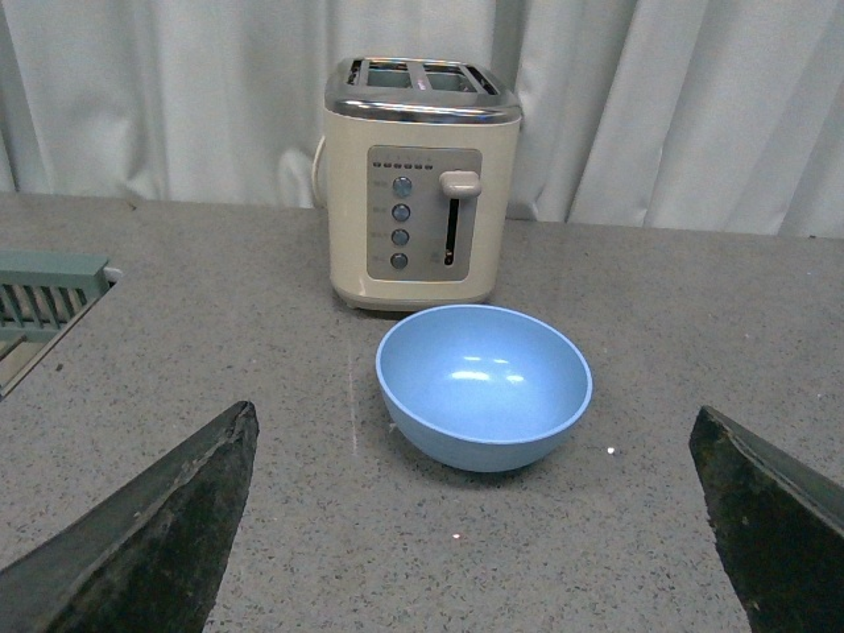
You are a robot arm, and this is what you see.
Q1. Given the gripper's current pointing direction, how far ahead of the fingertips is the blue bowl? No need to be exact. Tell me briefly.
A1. The approach-axis offset between the TCP and the blue bowl is 9 inches.

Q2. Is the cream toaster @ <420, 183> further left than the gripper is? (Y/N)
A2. Y

